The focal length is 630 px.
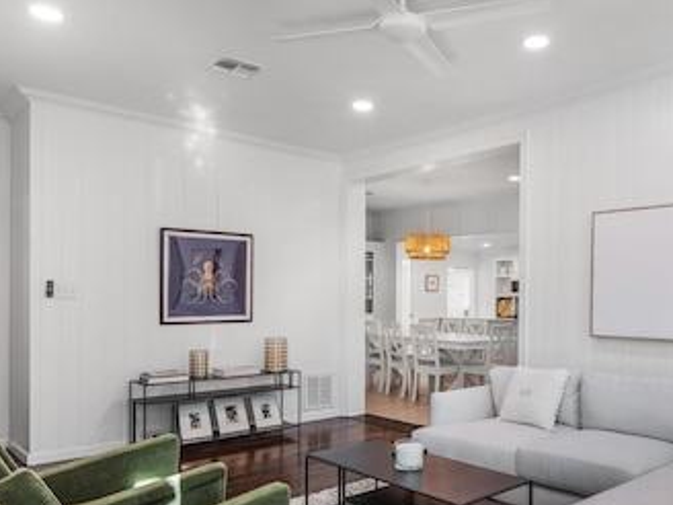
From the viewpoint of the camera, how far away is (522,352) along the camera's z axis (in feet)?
15.4

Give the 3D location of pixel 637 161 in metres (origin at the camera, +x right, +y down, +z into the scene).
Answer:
(2.02, -0.62, 4.04)

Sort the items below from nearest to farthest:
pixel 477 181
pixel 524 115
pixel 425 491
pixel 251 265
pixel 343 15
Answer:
pixel 425 491 → pixel 343 15 → pixel 524 115 → pixel 251 265 → pixel 477 181

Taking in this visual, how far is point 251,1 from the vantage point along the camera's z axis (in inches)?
138

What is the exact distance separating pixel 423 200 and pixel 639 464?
7370 millimetres

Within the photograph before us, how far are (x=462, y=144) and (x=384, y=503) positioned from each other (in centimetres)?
329

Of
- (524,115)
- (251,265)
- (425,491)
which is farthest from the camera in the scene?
(251,265)

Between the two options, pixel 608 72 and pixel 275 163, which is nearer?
pixel 608 72

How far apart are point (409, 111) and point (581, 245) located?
180cm

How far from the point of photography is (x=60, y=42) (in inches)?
166

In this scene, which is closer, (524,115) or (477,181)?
(524,115)

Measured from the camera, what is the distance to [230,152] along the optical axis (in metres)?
6.18

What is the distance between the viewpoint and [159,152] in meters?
5.80

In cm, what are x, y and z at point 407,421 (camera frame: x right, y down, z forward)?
(71, 168, 615)

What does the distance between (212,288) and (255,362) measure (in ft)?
2.72

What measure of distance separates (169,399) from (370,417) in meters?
2.07

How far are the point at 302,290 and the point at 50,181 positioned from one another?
2348mm

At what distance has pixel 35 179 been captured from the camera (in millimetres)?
5255

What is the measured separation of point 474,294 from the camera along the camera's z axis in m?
12.2

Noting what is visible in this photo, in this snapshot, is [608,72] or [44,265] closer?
[608,72]

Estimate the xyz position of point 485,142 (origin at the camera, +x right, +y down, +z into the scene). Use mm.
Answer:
(1260, -916, 5255)

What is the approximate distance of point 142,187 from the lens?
225 inches

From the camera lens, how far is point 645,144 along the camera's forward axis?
4.00m
